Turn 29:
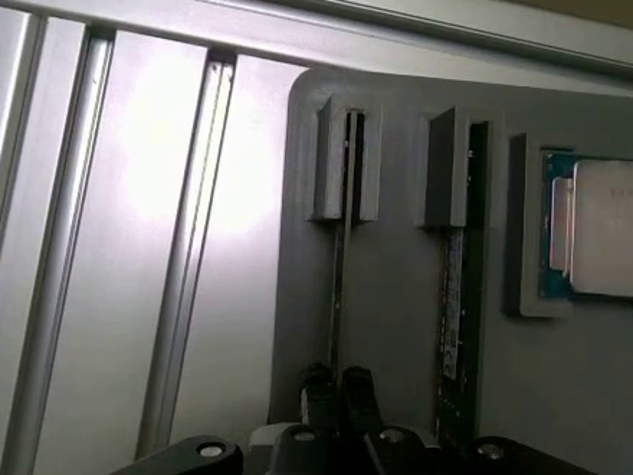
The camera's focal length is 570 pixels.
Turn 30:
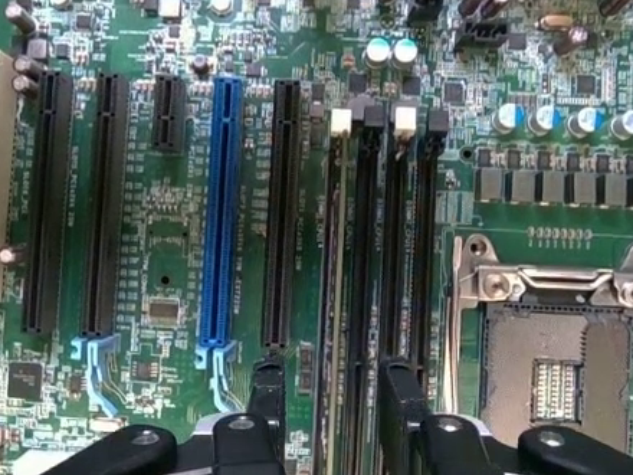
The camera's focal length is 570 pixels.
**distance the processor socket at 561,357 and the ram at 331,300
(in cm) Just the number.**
8.0

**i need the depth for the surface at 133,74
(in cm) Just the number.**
19.7

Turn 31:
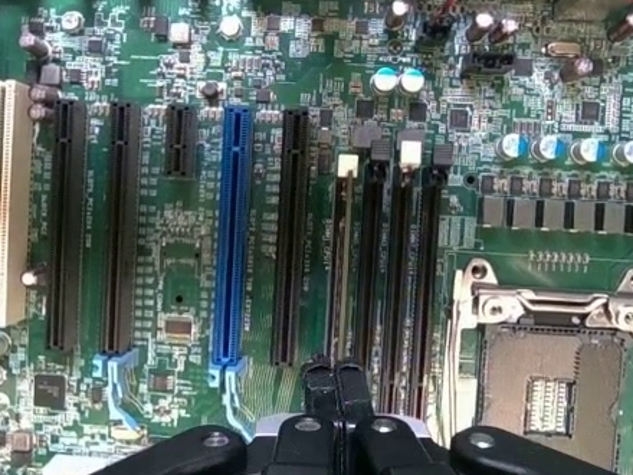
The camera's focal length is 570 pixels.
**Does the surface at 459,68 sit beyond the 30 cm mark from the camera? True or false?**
False

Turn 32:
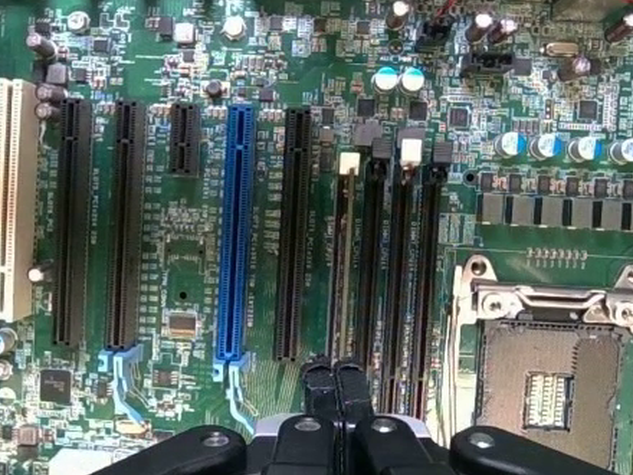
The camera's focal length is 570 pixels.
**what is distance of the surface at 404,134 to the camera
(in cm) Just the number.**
19.9

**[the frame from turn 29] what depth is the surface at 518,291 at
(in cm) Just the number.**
18.2

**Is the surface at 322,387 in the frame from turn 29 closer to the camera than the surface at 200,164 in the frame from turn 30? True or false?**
True

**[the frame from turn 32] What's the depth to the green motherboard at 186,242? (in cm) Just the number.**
20.9

